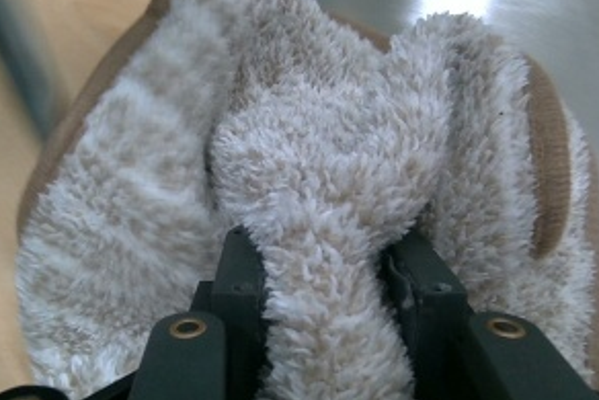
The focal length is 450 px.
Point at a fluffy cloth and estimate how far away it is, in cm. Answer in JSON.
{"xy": [286, 132], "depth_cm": 10.4}
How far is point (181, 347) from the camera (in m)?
0.067
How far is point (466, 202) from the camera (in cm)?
9.6
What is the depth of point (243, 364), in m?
0.076
